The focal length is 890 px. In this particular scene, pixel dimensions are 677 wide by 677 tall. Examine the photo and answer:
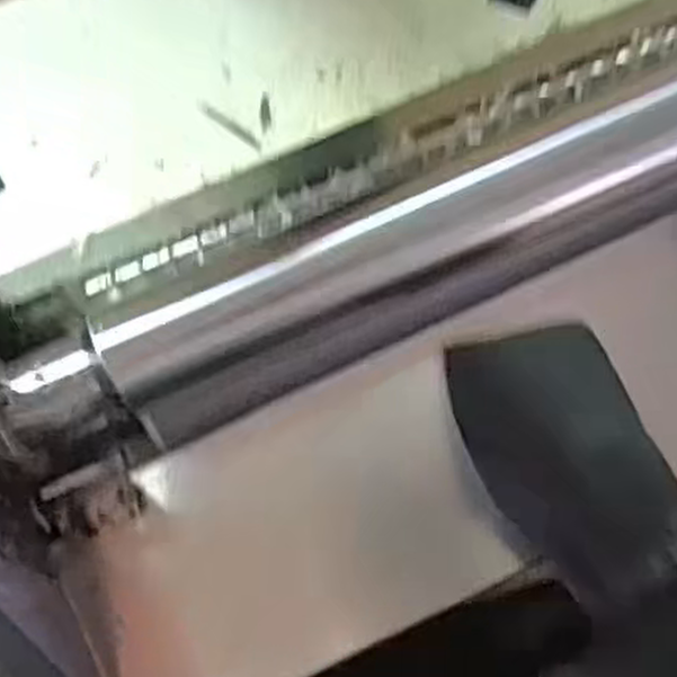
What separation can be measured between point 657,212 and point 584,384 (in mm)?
77

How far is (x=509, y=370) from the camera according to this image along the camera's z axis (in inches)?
13.16

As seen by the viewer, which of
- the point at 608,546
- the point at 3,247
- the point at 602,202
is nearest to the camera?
the point at 608,546

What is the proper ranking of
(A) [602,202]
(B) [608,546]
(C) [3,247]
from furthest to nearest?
1. (C) [3,247]
2. (A) [602,202]
3. (B) [608,546]

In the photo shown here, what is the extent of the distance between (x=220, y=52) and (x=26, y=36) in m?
0.116

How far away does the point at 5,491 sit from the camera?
1.015 feet

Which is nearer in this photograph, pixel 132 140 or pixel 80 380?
pixel 80 380

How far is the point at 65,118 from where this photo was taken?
1.878 feet

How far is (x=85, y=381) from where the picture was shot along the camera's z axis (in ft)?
1.031

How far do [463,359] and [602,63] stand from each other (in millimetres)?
166

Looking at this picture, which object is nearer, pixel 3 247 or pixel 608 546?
pixel 608 546

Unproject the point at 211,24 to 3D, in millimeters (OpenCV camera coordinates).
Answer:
(-76, -189, 577)

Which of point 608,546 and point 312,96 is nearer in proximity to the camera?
point 608,546

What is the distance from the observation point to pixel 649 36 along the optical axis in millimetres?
412

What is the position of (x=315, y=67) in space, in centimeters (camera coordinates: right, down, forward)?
(-1.2, -16.5, 57.6)

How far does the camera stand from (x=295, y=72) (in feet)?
1.885

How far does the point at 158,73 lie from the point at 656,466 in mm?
395

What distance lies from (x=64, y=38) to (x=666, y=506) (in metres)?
0.454

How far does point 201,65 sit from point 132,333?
0.304 metres

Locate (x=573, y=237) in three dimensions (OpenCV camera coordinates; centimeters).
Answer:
(9.2, -3.9, 34.7)

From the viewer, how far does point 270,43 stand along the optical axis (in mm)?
577

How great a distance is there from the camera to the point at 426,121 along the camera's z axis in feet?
1.351

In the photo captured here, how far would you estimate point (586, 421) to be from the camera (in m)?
0.324
